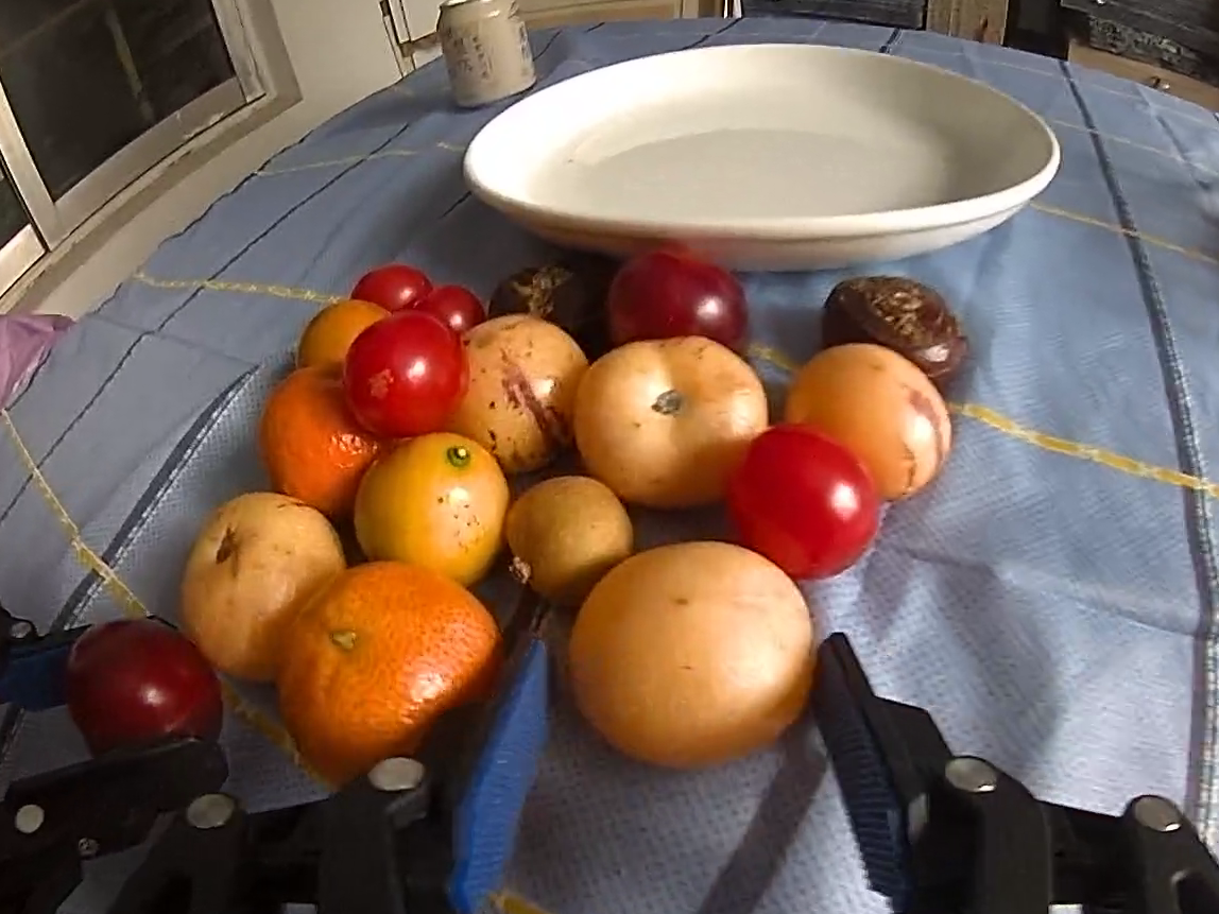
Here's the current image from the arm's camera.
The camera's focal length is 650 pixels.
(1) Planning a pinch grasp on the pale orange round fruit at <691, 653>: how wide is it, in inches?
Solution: 1.8 in
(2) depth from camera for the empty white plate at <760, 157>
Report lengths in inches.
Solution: 10.7 in
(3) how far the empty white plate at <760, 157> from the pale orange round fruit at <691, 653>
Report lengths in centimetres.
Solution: 24.6 cm
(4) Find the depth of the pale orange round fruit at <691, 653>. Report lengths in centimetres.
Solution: 10.8 cm
